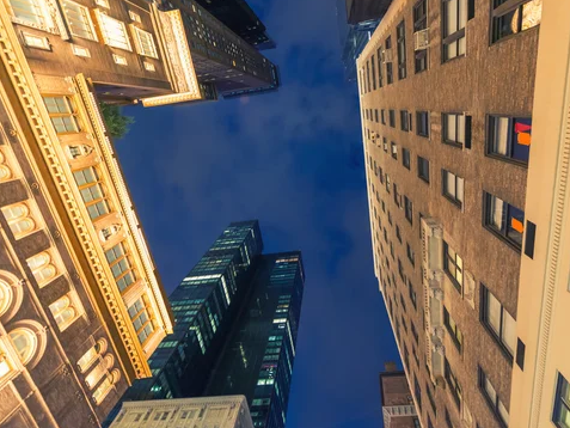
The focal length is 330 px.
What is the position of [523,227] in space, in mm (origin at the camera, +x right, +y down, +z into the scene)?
(8291, 473, 10810)

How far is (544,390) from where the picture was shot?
10558 millimetres

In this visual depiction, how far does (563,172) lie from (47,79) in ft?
84.5

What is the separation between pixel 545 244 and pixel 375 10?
68111mm

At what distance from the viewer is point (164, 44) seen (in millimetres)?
37814

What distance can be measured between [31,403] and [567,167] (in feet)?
80.1

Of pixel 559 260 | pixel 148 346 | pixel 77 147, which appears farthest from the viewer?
pixel 148 346

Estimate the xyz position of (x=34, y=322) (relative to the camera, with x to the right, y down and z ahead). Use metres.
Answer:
(-12.94, 5.60, 17.64)

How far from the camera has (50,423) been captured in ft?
58.4

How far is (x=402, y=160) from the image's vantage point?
92.7ft

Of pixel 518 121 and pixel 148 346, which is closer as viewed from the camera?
pixel 518 121

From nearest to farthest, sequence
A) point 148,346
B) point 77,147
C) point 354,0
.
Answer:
1. point 77,147
2. point 148,346
3. point 354,0

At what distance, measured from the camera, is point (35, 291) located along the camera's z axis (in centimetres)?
1785

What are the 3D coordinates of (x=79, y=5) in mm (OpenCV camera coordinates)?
(-15322, -15652, 25274)

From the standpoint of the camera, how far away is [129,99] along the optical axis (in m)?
49.2

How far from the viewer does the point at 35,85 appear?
18444 mm

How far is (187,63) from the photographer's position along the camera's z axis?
41.9 m

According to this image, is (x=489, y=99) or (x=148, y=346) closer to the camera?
(x=489, y=99)

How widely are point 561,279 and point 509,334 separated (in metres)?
4.94

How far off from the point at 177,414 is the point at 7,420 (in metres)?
64.3

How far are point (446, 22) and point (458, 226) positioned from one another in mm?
10355

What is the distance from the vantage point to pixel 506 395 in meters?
13.5

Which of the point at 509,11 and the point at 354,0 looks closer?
the point at 509,11
